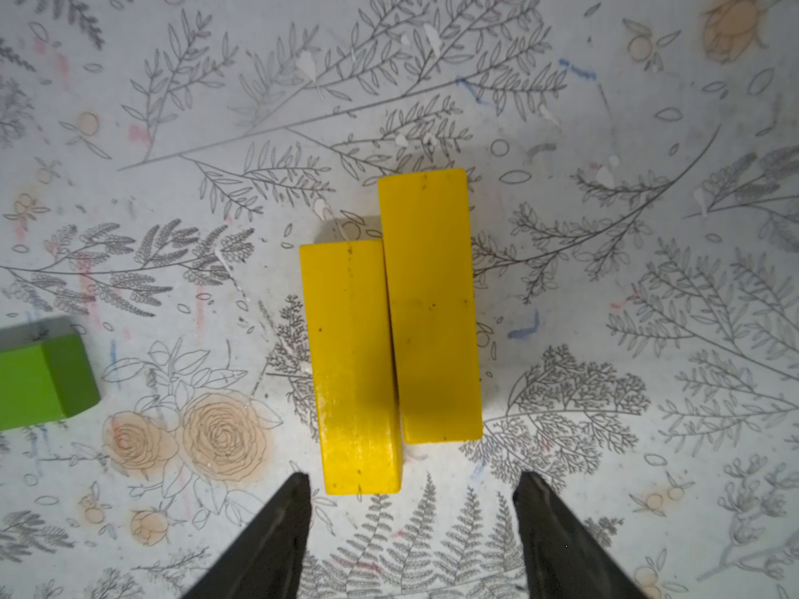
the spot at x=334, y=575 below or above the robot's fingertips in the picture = below
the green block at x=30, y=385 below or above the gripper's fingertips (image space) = above
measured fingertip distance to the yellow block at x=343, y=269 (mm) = 69
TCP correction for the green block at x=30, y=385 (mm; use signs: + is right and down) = -150, -1
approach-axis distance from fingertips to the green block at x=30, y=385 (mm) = 39
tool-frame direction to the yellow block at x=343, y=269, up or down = up
